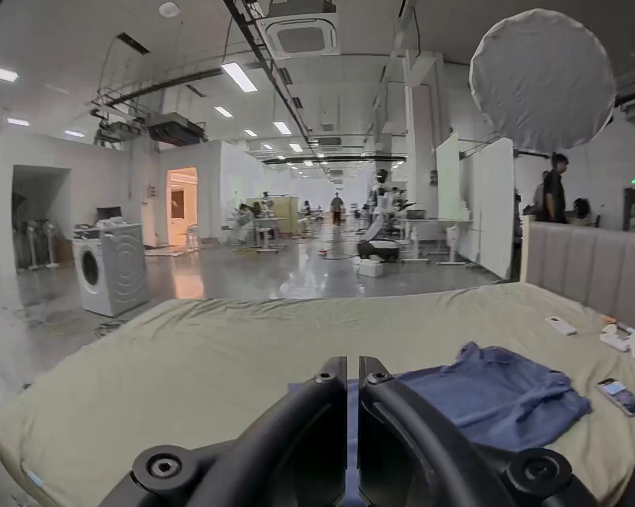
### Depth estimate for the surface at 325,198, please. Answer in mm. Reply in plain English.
Somewhere near 7699 mm.

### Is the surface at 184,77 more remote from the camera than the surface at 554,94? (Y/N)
Y.

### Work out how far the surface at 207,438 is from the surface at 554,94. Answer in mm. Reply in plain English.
~1873 mm

